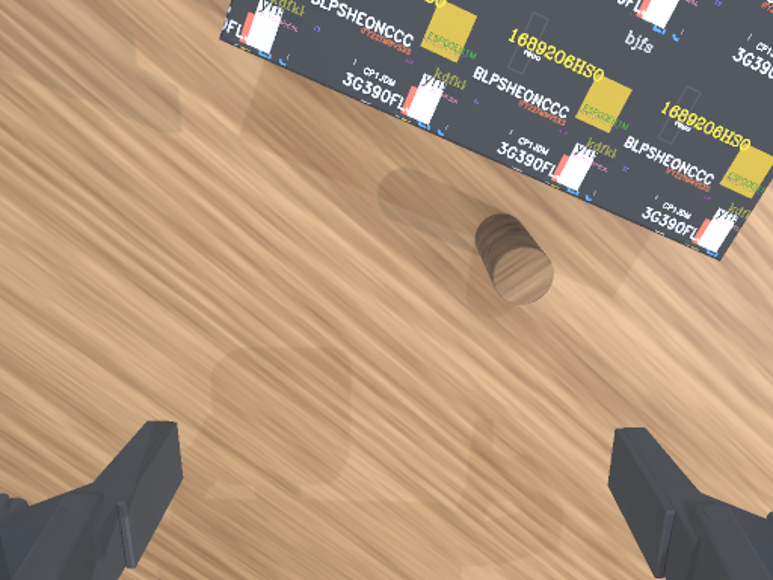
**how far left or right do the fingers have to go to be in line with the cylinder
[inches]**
1.8 inches to the right, more or less.

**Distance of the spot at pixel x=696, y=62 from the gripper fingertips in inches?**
It measures 5.5 inches.

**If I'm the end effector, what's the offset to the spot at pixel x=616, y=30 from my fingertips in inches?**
Travel 2.5 inches to the right, 3.9 inches up and 2.5 inches forward.

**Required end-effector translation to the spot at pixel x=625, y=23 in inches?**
The fingertips need to go 2.5 inches to the right, 4.0 inches up and 2.5 inches forward.

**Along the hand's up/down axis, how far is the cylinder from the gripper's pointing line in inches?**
Shift 0.7 inches up to line up.

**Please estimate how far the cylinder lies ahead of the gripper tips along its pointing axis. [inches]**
About 4.2 inches.

